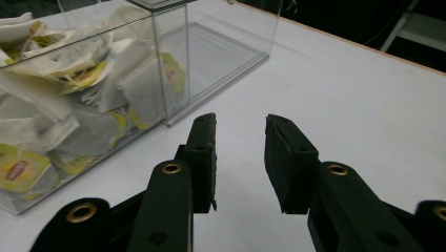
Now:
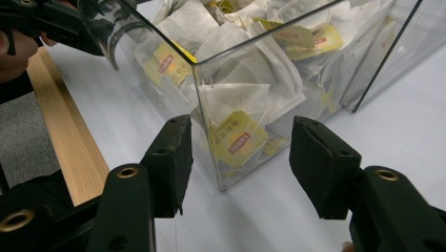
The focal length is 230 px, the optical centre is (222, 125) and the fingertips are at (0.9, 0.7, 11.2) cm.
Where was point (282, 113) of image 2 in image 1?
[61, 140]
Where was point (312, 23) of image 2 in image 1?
[65, 65]
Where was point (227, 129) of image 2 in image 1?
out of view
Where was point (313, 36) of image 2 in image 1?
[79, 75]
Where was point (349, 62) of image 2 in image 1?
[125, 90]
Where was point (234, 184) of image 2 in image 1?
[32, 206]
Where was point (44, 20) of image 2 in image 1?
out of view
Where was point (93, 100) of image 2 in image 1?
out of view
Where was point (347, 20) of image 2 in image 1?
[116, 56]
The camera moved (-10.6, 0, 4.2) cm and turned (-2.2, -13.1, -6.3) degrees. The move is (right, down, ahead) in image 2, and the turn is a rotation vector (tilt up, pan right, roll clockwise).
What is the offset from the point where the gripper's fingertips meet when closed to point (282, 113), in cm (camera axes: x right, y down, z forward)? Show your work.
Same point in image 1: (61, 140)
Lens distortion: small
With the camera's turn undone = (61, 140) rotated by (2.2, 13.1, 6.3) degrees = (129, 117)
Shift in x = 129 − 282 = -153 px
Pixels from centre = 129 − 222 = -93 px
Depth = (focal length × move right − pixels from centre × move ahead) ÷ shift = (230 × (-10.6) − (-93) × 4.2) ÷ (-153) = (-2438 − (-390.6)) ÷ (-153) = -2047.4 ÷ (-153) = 13.4 cm
Right of the camera = (x − centre x) × depth ÷ focal length = (282 − 222) × 13.4 ÷ 230 = 3.5 cm
Down from the camera = (y − centre y) × depth ÷ focal length = (113 − 125) × 13.4 ÷ 230 = -0.7 cm
From the fingertips = (right, down, depth) − fingertips = (3.5, -0.7, 13.4) − (0.9, 0.7, 11.2) = (2.6, -1.4, 2.2) cm
Between the fingers? no
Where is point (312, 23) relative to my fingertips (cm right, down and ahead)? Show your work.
Same point in image 1: (65, 65)
Lens distortion: small
With the camera's turn undone = (65, 65) rotated by (2.2, 13.1, 6.3) degrees = (138, 50)
Shift in x = 138 − 312 = -174 px
Pixels from centre = 138 − 222 = -84 px
Depth = (focal length × move right − pixels from centre × move ahead) ÷ shift = (230 × (-10.6) − (-84) × 4.2) ÷ (-174) = (-2438 − (-352.8)) ÷ (-174) = -2085.2 ÷ (-174) = 12.0 cm
Right of the camera = (x − centre x) × depth ÷ focal length = (312 − 222) × 12.0 ÷ 230 = 4.7 cm
Down from the camera = (y − centre y) × depth ÷ focal length = (23 − 125) × 12.0 ÷ 230 = -5.3 cm
From the fingertips = (right, down, depth) − fingertips = (4.7, -5.3, 12.0) − (0.9, 0.7, 11.2) = (3.8, -6.0, 0.8) cm
Between the fingers? no
